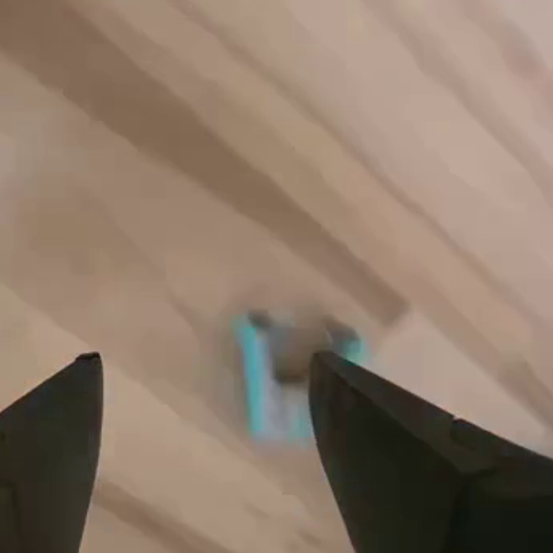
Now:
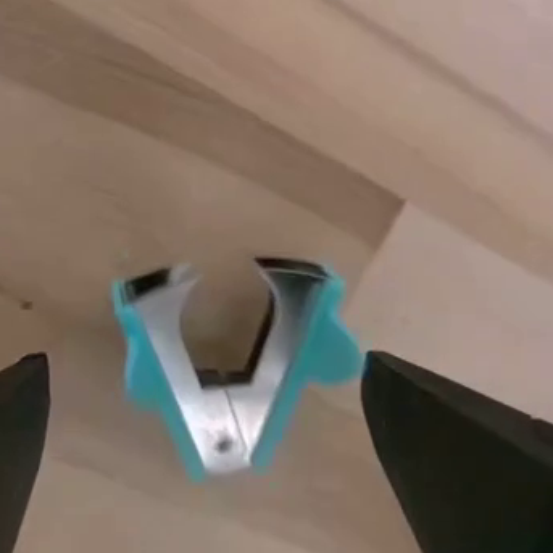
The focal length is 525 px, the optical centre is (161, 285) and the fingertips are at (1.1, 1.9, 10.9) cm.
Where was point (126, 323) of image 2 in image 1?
[245, 337]
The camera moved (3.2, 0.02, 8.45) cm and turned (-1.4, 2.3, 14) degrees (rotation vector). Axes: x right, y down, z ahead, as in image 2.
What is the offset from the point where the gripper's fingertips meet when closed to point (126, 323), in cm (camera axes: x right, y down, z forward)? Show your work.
In image 1: (245, 337)
Lens distortion: small
Without the rotation = (245, 337) rotated by (1.4, -2.3, -14) degrees = (232, 305)
Disparity in x = 232 - 126 = 106 px
Pixels from centre = 232 - 161 = 71 px
Depth = (focal length · move right - pixels from centre · move ahead) / disparity = (525 · 3.2 - 71 · 8.45) / 106 = (1680 - 599.95) / 106 = 1080.05 / 106 = 10.2 cm
Right of the camera = (x - centre x) · depth / focal length = (126 - 161) · 10.2 / 525 = -0.7 cm
Down from the camera = (y - centre y) · depth / focal length = (323 - 285) · 10.2 / 525 = 0.7 cm
Offset = (right, down, depth) - fingertips = (-0.7, 0.7, 10.2) - (1.1, 1.9, 10.9) = (-1.8, -1.2, -0.7) cm
Between the fingers? maybe
